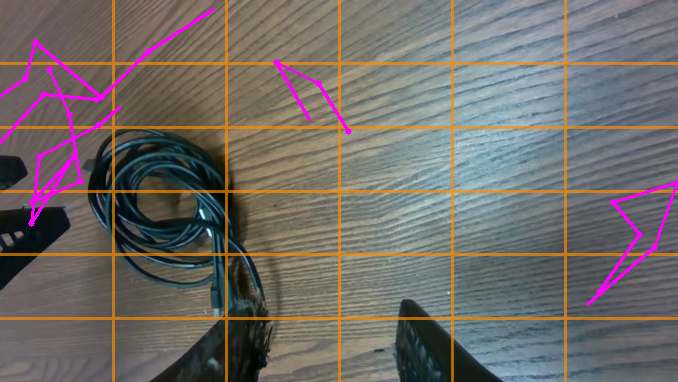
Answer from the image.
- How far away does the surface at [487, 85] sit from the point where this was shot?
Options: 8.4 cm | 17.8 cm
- 17.8 cm
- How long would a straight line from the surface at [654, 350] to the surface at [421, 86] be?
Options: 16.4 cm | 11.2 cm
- 16.4 cm
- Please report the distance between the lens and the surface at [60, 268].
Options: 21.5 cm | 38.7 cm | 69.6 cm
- 38.7 cm
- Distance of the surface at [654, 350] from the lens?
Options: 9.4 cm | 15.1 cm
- 15.1 cm
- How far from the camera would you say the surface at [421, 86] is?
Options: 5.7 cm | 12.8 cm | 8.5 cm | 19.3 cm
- 19.3 cm
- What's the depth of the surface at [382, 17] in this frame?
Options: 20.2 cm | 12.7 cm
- 20.2 cm
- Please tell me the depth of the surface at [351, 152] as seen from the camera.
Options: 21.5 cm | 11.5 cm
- 21.5 cm
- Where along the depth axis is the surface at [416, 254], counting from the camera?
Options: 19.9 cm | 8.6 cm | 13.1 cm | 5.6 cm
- 19.9 cm
